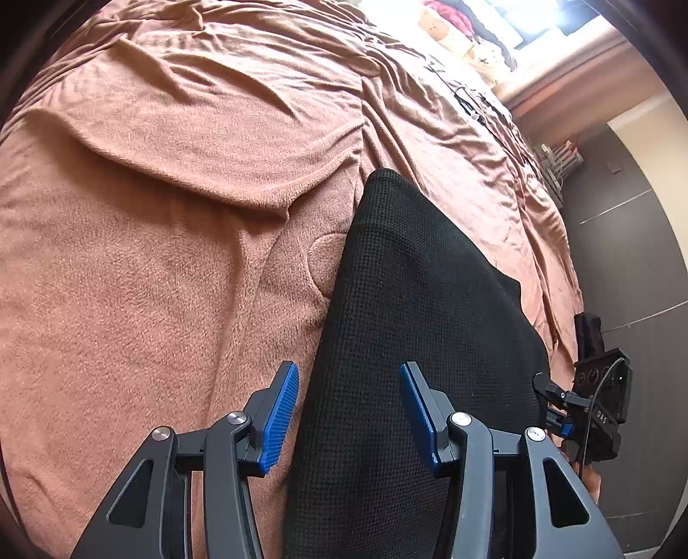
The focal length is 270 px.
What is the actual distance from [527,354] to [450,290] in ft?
0.431

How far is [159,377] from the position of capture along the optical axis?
0.101 meters

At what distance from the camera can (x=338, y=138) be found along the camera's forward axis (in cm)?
21.2

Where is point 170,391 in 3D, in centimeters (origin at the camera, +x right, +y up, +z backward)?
(-8.4, -4.5, -10.2)

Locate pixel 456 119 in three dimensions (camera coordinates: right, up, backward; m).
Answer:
(0.198, 0.319, -0.363)

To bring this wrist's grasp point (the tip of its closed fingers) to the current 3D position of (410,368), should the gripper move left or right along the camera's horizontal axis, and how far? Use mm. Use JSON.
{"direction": "right", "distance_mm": 27}

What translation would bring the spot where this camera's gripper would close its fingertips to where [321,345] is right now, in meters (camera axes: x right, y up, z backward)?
(-0.012, 0.011, -0.003)

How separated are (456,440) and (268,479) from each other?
98mm

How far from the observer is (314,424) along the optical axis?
11.2 cm

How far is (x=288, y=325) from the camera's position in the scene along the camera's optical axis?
0.145 meters

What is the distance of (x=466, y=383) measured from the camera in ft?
0.547

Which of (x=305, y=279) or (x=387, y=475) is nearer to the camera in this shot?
(x=387, y=475)

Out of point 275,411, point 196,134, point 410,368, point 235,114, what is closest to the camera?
point 275,411

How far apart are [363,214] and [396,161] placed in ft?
0.399

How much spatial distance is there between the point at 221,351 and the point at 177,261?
54mm

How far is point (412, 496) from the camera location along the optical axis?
0.115m

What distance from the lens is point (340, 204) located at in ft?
0.625

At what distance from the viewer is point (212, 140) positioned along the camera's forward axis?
15.0cm

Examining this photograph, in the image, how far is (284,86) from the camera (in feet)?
0.687

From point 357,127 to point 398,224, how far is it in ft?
0.493

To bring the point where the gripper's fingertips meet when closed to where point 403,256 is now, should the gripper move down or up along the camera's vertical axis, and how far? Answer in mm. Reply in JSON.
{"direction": "up", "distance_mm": 62}

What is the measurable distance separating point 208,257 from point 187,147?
91 millimetres

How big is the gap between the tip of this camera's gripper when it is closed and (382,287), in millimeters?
51

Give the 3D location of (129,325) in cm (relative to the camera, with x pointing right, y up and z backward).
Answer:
(-10.8, -1.3, -9.9)

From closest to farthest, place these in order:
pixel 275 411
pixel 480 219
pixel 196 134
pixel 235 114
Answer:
pixel 275 411
pixel 196 134
pixel 235 114
pixel 480 219

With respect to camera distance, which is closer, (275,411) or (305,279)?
(275,411)
